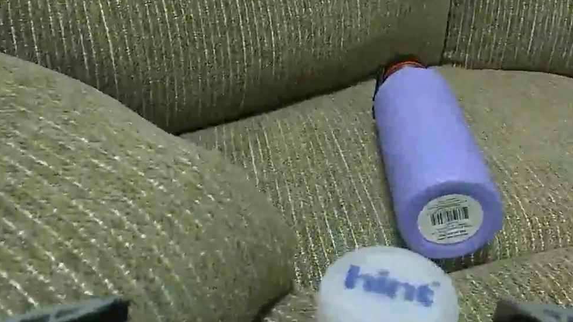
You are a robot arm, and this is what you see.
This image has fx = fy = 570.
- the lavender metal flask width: 7.0 cm
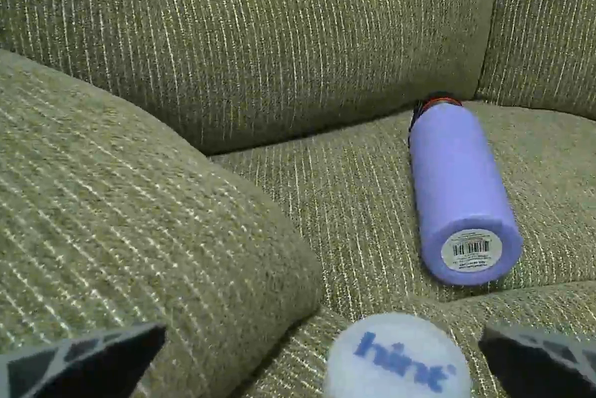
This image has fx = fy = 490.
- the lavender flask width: 7.1 cm
